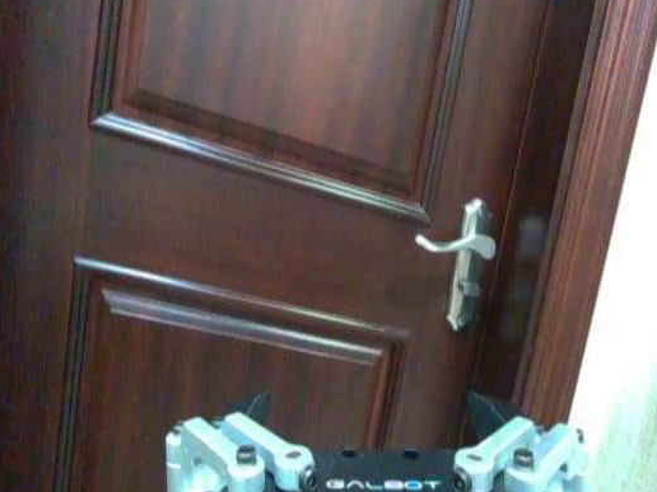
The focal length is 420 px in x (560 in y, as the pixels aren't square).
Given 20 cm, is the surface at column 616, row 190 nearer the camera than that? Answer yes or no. No.
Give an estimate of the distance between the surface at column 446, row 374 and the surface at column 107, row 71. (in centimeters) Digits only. 54.6
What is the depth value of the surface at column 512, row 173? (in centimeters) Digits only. 59.5
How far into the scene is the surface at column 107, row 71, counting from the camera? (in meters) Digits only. 0.514
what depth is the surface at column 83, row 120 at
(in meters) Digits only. 0.515
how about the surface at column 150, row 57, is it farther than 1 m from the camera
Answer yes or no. No.
